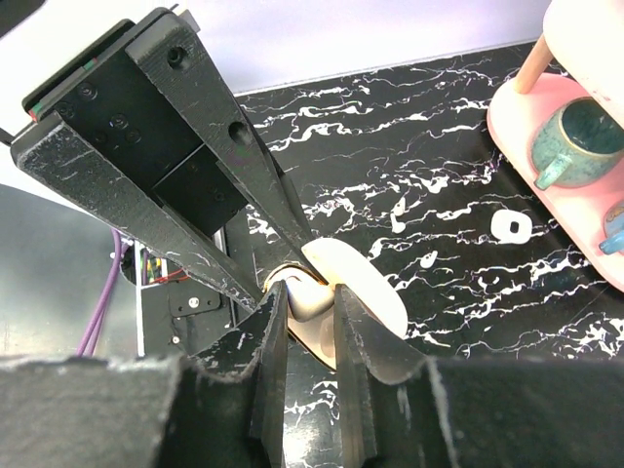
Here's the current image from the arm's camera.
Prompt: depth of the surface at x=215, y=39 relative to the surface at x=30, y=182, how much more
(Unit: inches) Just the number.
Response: 8.2

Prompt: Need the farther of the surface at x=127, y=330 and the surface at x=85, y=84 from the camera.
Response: surface at x=127, y=330

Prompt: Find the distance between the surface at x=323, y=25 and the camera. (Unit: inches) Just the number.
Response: 24.0

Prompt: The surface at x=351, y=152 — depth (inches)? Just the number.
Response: 23.9

